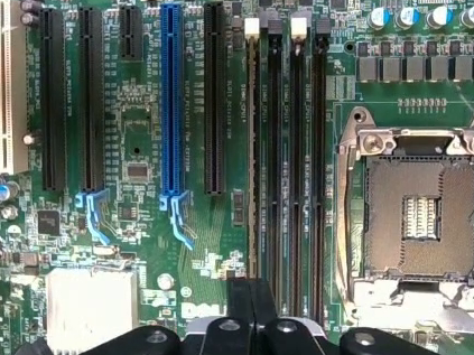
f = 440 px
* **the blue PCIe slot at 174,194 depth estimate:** 209 millimetres
